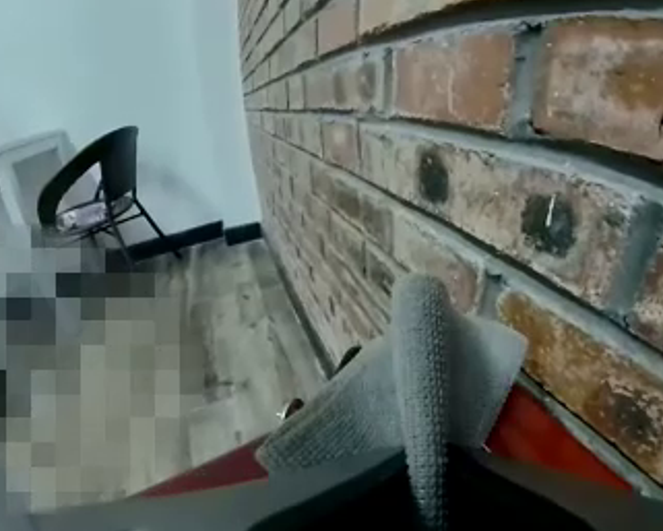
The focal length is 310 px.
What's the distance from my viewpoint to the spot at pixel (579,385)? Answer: 0.102 m or so.
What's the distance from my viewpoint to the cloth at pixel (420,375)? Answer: 0.092 m or so.
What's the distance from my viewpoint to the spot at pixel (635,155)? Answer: 0.066 m or so.
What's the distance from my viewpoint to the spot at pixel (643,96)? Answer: 0.058 m or so.
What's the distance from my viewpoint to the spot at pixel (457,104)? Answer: 0.145 m or so.
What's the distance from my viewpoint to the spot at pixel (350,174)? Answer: 0.319 m or so.
